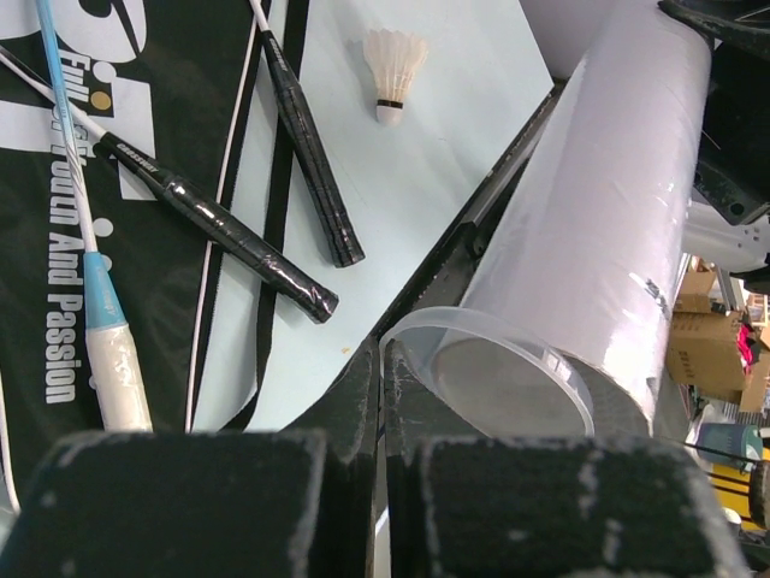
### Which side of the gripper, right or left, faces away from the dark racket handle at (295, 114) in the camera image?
right

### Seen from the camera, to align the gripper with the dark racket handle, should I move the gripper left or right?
left

